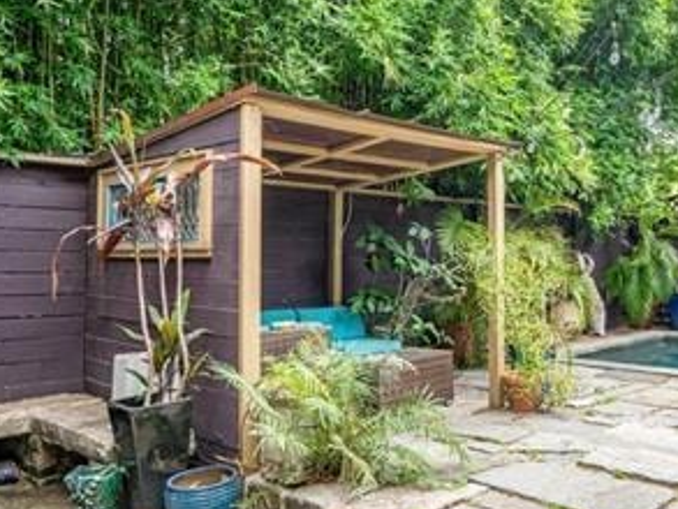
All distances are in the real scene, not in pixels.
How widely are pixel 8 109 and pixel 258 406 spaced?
2.59 meters

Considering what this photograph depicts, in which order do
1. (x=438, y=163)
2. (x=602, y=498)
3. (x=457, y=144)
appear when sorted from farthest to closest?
(x=438, y=163), (x=457, y=144), (x=602, y=498)

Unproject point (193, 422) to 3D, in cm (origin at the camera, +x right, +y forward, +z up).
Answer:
(-70, 346, -86)

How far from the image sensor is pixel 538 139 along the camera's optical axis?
5742 mm

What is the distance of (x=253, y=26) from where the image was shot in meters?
4.79

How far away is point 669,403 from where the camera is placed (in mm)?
3952

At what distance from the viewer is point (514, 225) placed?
22.6 ft

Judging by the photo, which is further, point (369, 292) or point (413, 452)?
point (369, 292)

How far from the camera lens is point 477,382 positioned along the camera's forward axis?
5069 millimetres

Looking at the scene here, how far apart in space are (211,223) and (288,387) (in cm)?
97

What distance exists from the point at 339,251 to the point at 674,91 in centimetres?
553

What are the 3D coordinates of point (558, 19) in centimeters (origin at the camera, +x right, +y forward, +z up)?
(228, 620, 243)

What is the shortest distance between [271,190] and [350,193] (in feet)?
2.38

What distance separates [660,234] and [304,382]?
6.93 metres

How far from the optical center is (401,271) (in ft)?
19.8

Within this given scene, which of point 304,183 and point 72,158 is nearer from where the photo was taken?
point 72,158

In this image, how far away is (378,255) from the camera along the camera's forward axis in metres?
5.93

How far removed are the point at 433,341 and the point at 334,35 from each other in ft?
9.13

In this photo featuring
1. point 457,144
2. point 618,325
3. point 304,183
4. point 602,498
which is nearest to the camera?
point 602,498

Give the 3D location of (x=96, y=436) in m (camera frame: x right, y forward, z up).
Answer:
(-1.22, 3.67, -0.95)

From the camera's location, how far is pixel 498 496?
261 cm

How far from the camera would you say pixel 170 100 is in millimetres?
4642

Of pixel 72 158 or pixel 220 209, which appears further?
pixel 72 158
